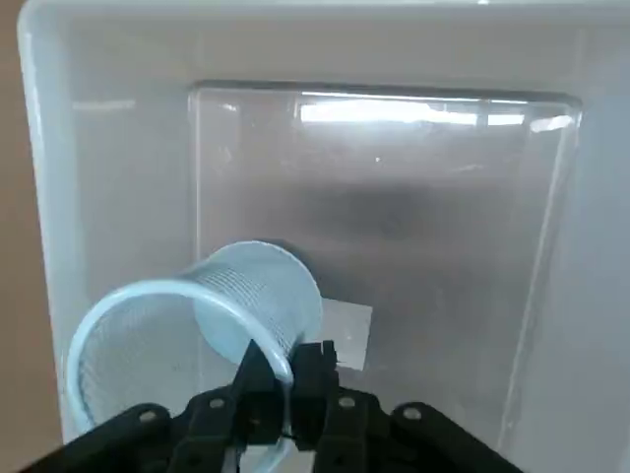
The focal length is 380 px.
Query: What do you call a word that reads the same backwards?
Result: A palindrome
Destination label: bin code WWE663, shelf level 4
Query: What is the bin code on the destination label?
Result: The bin code is WWE663.
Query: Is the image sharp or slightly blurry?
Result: Slightly blurry
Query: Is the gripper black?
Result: Yes, the gripper is black.
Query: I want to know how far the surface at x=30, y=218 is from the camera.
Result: 10.9in.
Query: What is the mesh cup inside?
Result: A clear plastic bin
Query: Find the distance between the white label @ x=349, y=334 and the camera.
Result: 9.7in.
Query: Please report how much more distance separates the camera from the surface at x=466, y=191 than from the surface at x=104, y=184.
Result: 1.5in.
